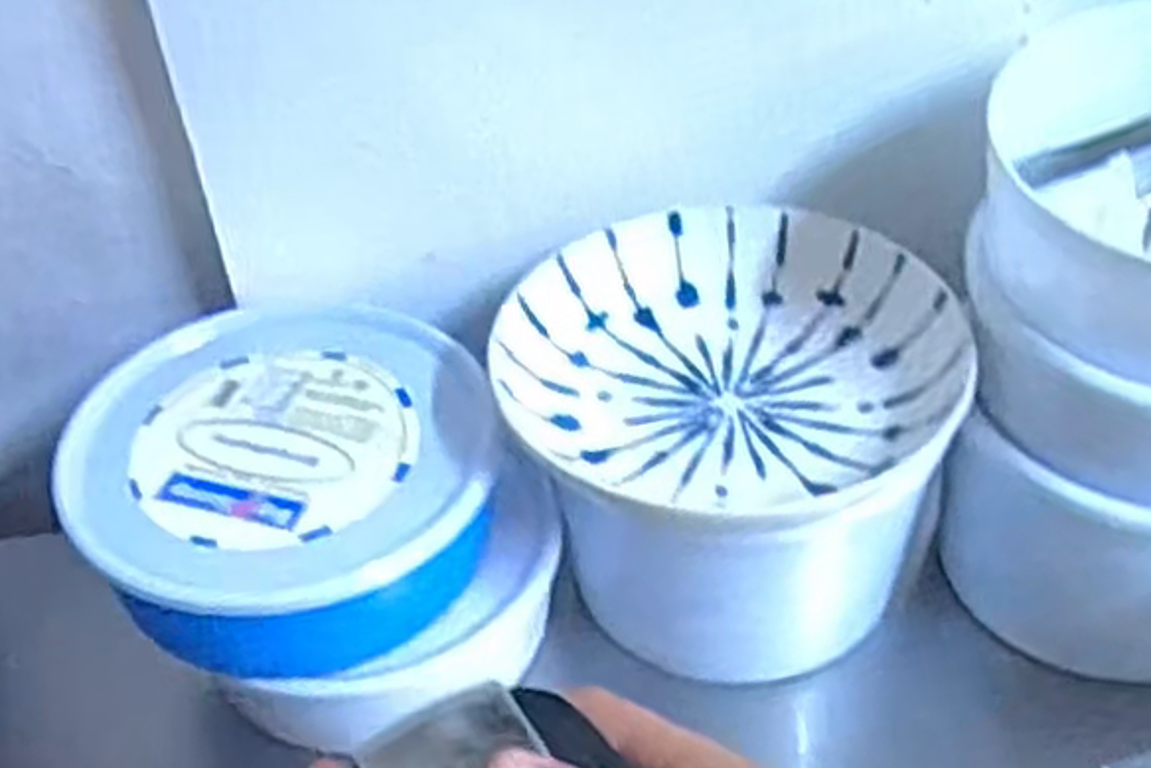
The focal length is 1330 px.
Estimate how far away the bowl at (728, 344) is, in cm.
65.0
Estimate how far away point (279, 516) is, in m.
0.64
